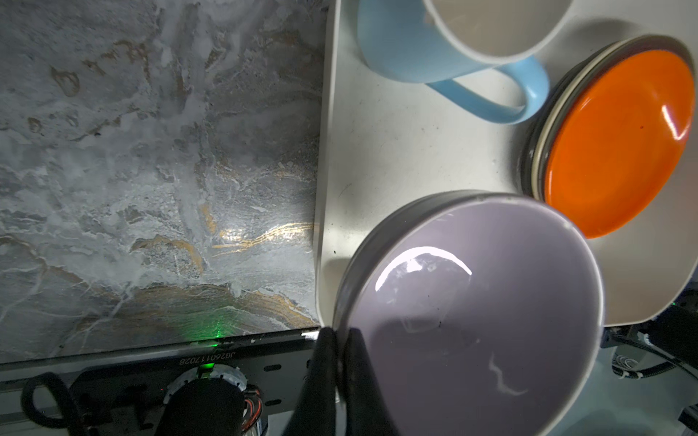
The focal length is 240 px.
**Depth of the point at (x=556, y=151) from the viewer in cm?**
19.8 cm.

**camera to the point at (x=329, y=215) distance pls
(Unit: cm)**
21.4 cm.

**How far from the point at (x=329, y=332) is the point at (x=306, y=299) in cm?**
15.4 cm.

